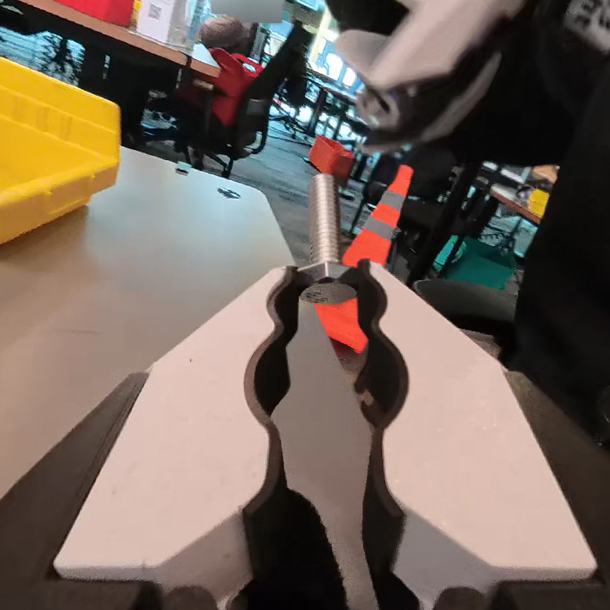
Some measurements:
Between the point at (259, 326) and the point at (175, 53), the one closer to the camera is the point at (259, 326).
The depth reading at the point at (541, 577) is 2.3 inches.
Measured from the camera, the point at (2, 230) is 15.2 inches away.
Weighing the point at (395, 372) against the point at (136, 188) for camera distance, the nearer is the point at (395, 372).
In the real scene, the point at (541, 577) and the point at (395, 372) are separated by 1.7 inches, point to point.
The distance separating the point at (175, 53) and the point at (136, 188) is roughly 49.3 inches.
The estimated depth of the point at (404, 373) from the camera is 3.7 inches.
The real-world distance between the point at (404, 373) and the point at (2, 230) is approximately 15.1 inches.
